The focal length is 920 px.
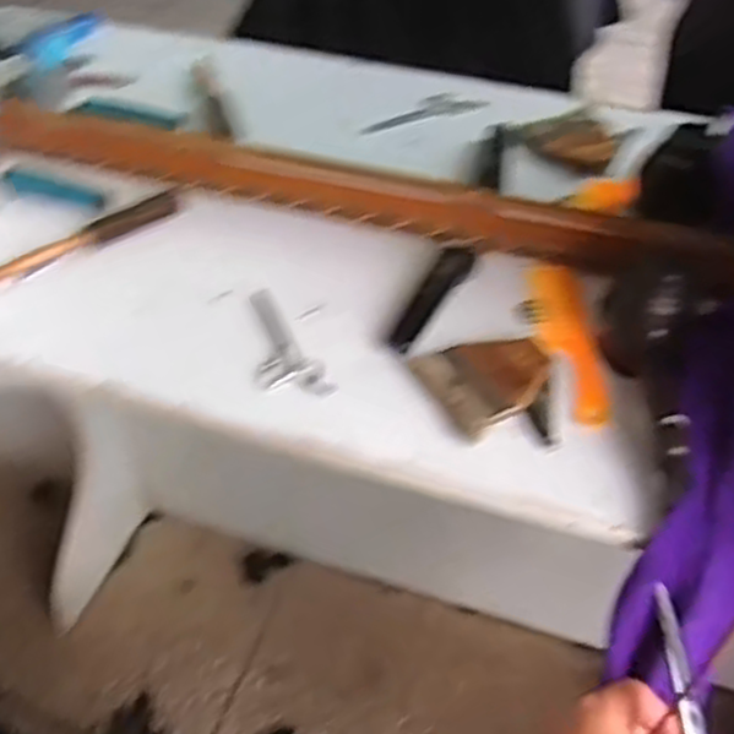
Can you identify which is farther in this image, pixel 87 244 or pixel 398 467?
pixel 87 244

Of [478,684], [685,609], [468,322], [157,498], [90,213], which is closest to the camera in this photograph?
[685,609]

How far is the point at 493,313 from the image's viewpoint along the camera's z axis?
0.99 m

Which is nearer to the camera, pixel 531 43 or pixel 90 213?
pixel 90 213

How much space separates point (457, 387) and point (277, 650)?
0.78 meters

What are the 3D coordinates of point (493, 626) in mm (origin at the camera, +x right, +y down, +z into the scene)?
(209, 430, 1531)

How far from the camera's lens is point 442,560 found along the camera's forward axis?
1.51 metres

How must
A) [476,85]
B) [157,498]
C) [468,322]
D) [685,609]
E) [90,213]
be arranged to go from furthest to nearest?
[157,498] → [476,85] → [90,213] → [468,322] → [685,609]

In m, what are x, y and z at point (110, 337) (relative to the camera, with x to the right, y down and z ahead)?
(-0.269, -0.031, 0.970)

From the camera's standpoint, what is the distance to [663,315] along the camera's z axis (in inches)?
34.07

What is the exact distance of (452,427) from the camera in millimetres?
862

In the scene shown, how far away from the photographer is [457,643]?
4.988ft

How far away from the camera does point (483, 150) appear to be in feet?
3.77

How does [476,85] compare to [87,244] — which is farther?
[476,85]

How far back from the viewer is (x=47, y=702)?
143.5cm

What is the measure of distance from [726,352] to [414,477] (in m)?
0.33

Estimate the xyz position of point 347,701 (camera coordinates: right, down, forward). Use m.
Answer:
(-0.030, 0.517, 1.433)

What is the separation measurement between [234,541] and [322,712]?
36.1 centimetres

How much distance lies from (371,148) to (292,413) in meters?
0.53

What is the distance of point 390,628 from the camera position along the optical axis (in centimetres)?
150.2

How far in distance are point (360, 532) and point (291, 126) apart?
2.163 feet

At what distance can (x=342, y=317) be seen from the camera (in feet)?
3.14

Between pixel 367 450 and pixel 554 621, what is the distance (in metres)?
0.79
